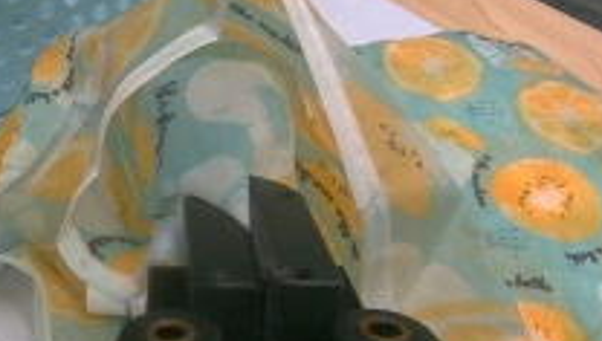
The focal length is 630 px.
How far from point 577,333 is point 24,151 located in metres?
0.22

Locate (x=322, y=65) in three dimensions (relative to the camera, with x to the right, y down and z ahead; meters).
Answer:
(0.004, -0.025, 0.152)

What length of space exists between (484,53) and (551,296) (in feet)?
0.49

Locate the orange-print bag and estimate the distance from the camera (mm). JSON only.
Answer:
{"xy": [496, 183], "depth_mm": 309}

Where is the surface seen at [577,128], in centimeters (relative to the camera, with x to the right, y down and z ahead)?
(13.1, -2.0, 33.7)

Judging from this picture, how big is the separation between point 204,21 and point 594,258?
205 mm

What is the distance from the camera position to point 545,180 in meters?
0.31

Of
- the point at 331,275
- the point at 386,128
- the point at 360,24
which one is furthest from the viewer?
the point at 360,24

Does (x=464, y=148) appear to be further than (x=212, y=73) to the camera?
Yes

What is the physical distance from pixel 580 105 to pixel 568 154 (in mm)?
36

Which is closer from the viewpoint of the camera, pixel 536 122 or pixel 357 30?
pixel 536 122

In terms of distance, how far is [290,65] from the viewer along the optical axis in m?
0.16

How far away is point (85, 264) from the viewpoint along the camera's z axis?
0.662ft

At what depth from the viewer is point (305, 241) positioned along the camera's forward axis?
9.1 cm

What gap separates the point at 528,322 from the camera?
0.866 ft

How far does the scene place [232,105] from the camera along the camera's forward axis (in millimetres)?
156

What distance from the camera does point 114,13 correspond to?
0.32 m

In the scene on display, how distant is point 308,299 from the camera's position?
0.258 ft
